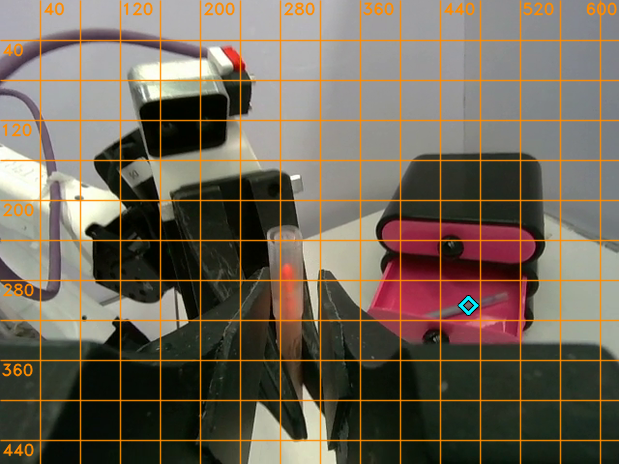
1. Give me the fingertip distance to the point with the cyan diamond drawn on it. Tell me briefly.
15.2 inches in a straight line.
